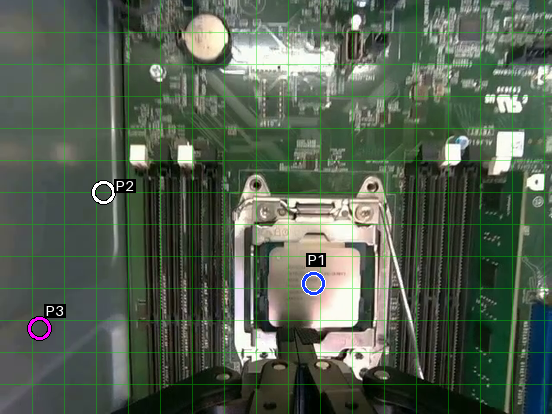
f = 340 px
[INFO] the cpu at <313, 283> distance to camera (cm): 16.2
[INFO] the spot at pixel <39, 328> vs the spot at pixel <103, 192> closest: spot at pixel <39, 328>
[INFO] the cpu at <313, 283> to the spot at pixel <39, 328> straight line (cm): 10.9
